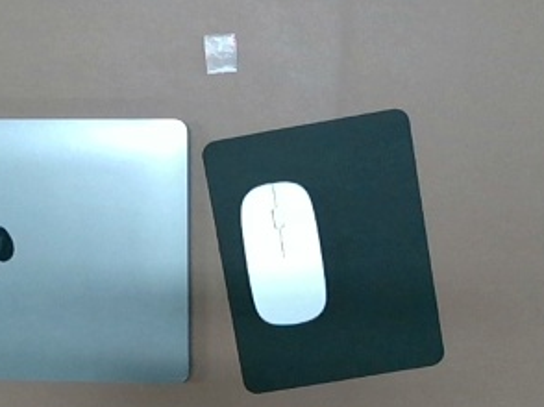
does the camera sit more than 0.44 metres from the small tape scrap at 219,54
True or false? True
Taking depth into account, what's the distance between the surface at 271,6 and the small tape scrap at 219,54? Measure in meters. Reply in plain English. That's roughly 0.054 metres.
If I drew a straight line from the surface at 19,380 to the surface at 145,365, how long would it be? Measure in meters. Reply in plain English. Looks like 0.105 metres.
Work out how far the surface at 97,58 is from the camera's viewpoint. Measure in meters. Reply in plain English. Around 0.551 metres.
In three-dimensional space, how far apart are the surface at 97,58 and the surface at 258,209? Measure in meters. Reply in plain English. I'd say 0.172 metres.
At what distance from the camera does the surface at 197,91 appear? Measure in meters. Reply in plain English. It's about 0.556 metres away.
